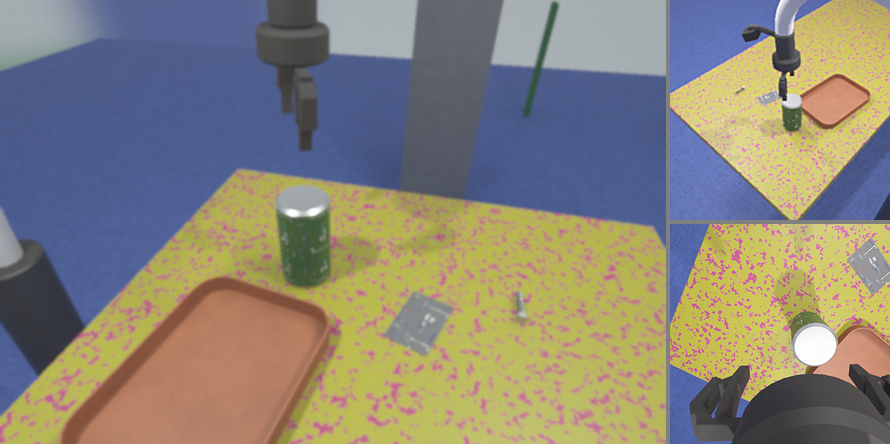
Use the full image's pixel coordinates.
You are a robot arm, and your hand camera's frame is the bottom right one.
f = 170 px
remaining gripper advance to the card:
19 centimeters
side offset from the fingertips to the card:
15 centimeters to the right
